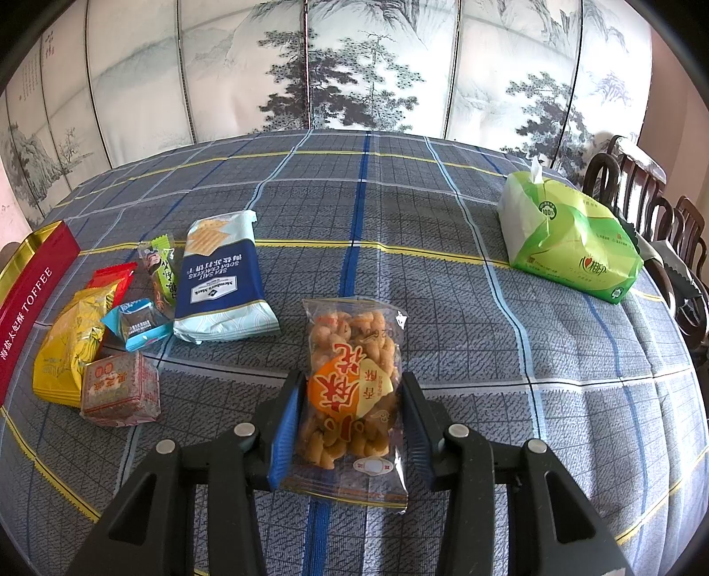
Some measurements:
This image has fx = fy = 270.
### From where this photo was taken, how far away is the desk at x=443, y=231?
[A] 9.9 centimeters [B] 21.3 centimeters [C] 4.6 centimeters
[B] 21.3 centimeters

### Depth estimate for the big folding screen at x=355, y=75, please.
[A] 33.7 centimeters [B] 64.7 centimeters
[B] 64.7 centimeters

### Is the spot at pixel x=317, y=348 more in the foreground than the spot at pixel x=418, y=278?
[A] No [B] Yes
[B] Yes

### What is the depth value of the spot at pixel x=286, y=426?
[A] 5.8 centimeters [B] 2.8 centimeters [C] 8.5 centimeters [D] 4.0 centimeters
[C] 8.5 centimeters

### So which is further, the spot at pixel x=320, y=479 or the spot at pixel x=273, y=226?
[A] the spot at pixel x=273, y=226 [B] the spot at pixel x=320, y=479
[A] the spot at pixel x=273, y=226

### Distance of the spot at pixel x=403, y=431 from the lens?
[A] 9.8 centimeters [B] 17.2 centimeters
[A] 9.8 centimeters

